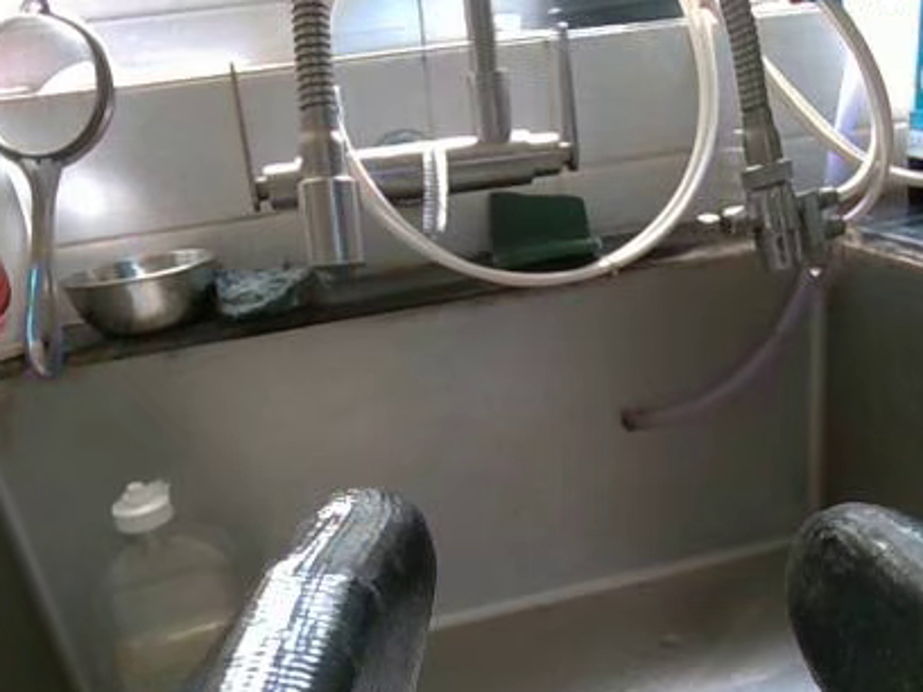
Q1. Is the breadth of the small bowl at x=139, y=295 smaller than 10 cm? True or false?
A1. true

